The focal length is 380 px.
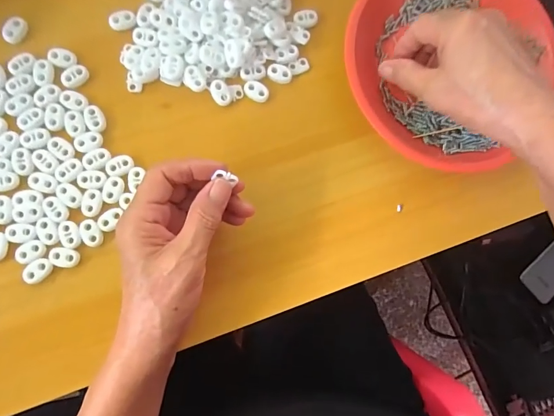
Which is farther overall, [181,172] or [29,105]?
[29,105]

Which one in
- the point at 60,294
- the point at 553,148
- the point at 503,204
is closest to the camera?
the point at 553,148

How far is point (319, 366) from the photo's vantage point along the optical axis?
0.396 meters

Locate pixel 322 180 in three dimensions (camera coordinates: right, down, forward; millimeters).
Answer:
(41, -25, 338)

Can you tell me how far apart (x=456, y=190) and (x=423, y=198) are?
0.030 metres

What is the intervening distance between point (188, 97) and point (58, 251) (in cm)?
16.5

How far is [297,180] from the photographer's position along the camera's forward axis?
1.097ft

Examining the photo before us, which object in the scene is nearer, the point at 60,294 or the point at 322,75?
the point at 60,294

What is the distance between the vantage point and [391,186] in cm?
33.7

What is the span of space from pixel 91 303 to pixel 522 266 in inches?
21.02

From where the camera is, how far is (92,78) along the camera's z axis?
1.049ft

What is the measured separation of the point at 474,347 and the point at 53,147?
1.860 feet

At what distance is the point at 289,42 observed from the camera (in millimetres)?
337

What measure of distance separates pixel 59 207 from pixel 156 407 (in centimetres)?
17.4

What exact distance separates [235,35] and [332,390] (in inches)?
13.89

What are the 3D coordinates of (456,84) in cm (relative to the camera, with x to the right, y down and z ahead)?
(12.7, -8.7, 27.0)

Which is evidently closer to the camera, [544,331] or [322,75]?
[322,75]

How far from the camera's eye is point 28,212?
295 mm

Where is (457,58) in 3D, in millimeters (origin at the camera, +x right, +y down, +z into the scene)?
(127, -105, 269)

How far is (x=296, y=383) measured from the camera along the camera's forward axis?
15.44 inches

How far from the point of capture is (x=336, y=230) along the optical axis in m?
0.335

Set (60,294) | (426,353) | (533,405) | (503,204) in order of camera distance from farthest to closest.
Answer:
(426,353)
(533,405)
(503,204)
(60,294)

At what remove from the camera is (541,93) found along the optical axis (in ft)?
0.811
